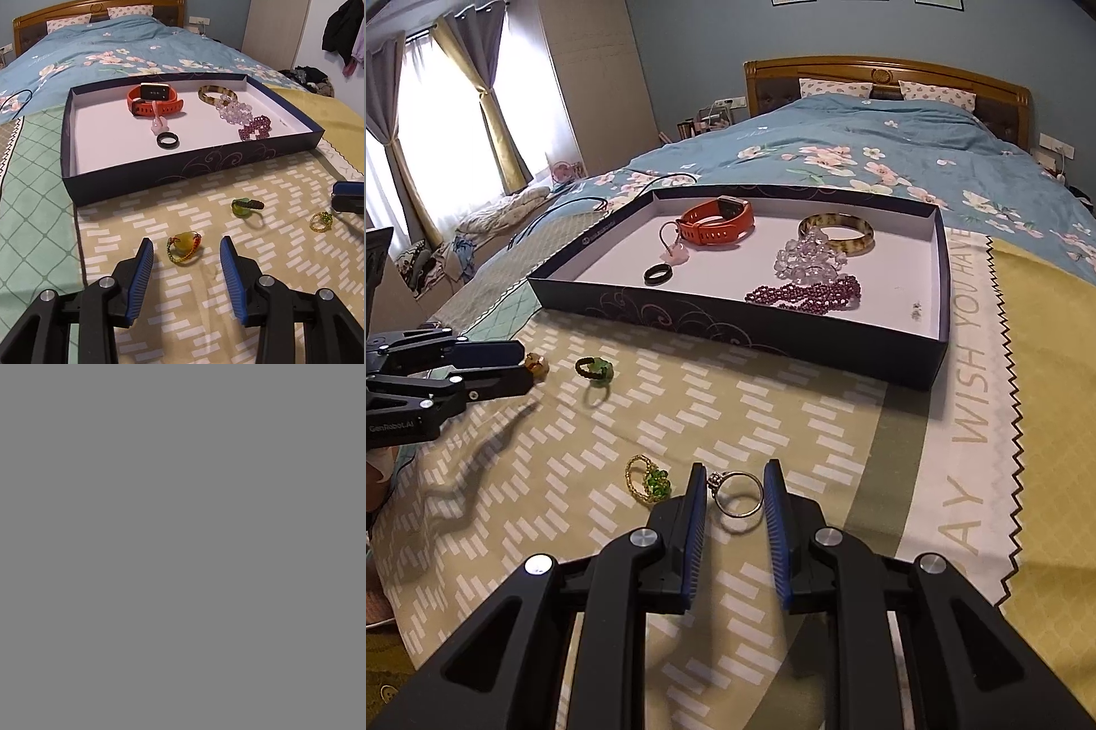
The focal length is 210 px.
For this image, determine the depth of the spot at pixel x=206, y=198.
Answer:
The spot at pixel x=206, y=198 sits about 17cm away.
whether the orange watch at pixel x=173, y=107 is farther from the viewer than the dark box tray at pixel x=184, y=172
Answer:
yes
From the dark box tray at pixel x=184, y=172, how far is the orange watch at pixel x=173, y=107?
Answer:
Close to 11cm.
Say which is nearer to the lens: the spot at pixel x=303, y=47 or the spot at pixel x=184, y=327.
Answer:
The spot at pixel x=184, y=327 is in front.
